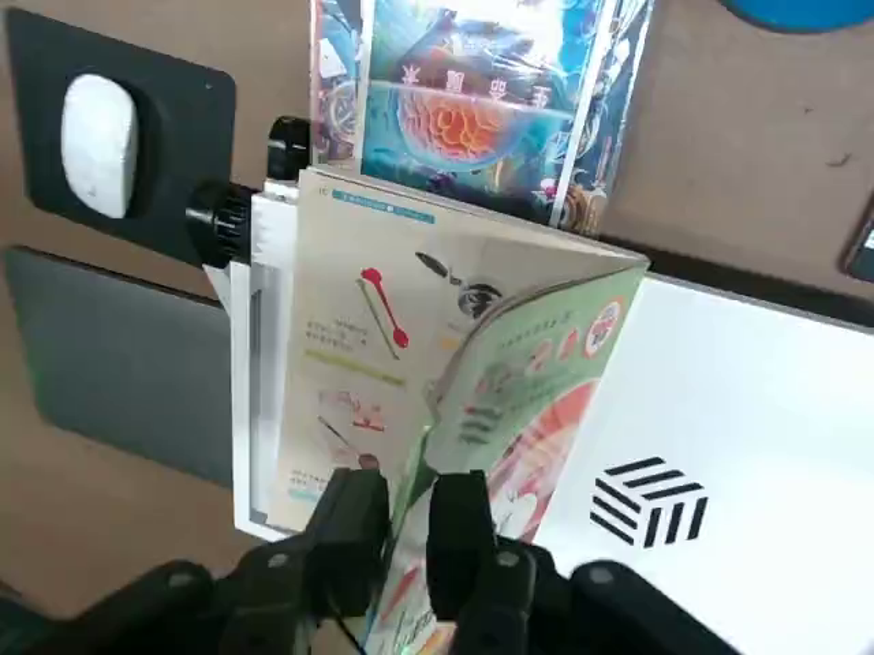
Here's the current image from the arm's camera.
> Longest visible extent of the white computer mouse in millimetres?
108 mm
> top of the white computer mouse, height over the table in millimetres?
24 mm
